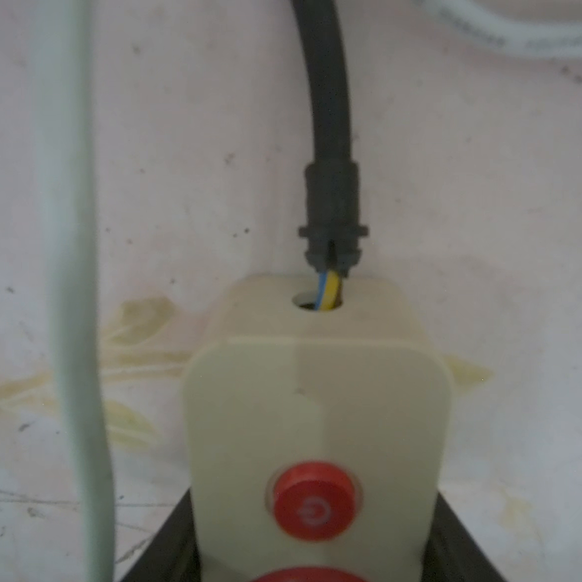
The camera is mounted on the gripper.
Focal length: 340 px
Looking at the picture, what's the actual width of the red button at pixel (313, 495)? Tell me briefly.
Looks like 0.016 m.

